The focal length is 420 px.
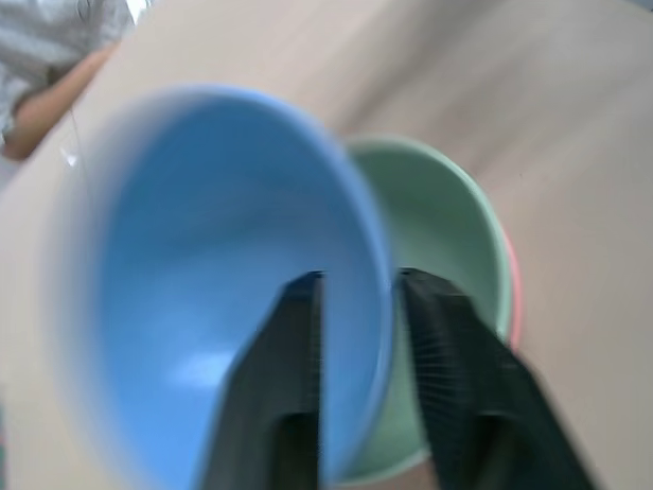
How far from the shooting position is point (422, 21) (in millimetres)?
274

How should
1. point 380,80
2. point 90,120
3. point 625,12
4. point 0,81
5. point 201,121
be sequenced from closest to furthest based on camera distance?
1. point 201,121
2. point 625,12
3. point 380,80
4. point 90,120
5. point 0,81

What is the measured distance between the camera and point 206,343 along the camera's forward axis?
16.5 centimetres

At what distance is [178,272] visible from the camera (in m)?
0.168

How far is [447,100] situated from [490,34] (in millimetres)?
45

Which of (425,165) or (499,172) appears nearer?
(425,165)

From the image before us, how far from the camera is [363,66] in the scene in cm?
29.2

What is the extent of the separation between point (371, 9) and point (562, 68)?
0.148 meters

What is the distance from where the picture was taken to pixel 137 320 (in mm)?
163

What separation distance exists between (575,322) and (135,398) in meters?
0.183

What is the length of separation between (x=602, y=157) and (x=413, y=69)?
0.412 feet

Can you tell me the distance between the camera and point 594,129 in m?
0.200

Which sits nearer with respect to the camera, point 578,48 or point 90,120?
point 578,48

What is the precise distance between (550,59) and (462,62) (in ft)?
0.159

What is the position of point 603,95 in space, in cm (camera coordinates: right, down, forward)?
(13.5, -7.3, 20.2)

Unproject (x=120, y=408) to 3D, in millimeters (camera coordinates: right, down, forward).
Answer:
(-75, 60, 149)

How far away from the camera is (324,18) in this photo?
0.328 m

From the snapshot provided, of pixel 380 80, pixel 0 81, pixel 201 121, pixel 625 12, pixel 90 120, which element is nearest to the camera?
pixel 201 121

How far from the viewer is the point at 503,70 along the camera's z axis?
0.767 ft

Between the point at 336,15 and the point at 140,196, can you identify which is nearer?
the point at 140,196

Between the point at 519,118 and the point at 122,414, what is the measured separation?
230 millimetres

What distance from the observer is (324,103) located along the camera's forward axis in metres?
0.302

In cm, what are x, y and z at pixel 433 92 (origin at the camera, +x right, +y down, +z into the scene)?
(6.5, -9.3, 25.5)
